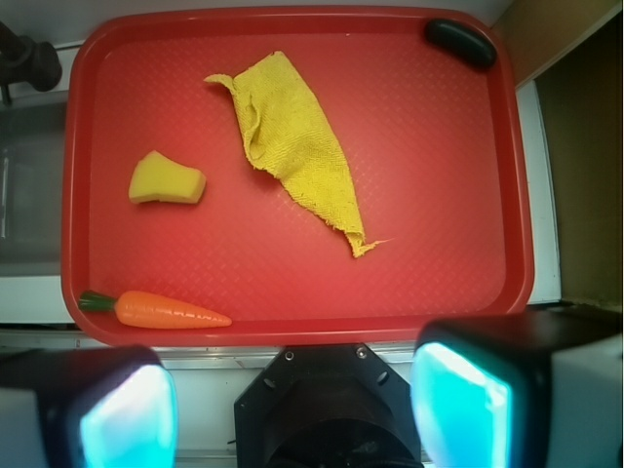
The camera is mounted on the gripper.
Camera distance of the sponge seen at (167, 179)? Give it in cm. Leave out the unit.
27.8

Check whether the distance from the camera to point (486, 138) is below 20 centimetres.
No.

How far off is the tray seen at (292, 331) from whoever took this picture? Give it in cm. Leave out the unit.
26.7

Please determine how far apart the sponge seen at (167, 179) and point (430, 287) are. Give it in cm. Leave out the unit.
25.3

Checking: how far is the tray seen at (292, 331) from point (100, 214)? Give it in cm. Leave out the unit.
20.6

